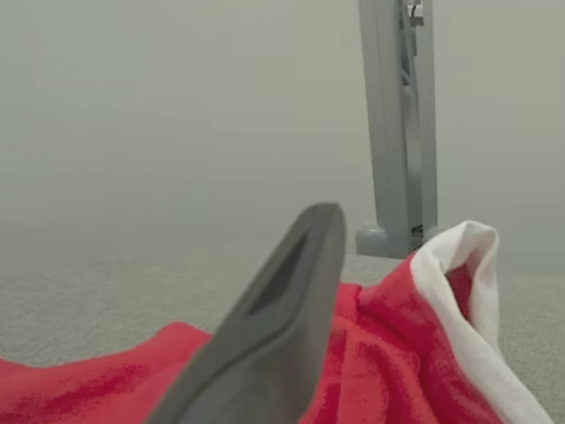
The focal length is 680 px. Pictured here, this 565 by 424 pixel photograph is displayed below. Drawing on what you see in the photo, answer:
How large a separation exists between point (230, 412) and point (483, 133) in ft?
2.12

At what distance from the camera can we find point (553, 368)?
336 millimetres

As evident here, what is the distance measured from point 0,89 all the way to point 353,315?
2.714ft

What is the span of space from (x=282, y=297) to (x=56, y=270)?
44.2cm

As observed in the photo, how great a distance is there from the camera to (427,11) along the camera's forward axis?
2.141ft

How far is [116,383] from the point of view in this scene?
0.32 meters

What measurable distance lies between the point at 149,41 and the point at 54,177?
0.848 ft

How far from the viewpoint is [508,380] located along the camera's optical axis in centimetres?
20.4

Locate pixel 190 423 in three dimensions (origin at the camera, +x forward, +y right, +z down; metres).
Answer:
(0.075, -0.008, 0.021)

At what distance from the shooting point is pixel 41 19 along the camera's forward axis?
864 mm

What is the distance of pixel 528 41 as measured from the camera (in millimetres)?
613

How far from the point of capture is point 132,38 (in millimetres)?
816

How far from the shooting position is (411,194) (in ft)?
2.50

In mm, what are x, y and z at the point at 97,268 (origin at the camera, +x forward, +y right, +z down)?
(507, -118, 35)

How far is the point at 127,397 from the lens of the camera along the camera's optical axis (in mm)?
311

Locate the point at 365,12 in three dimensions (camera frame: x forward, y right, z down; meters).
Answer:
(0.673, 0.079, -0.200)

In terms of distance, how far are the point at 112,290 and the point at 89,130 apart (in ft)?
1.57

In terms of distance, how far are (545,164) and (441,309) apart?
0.51m
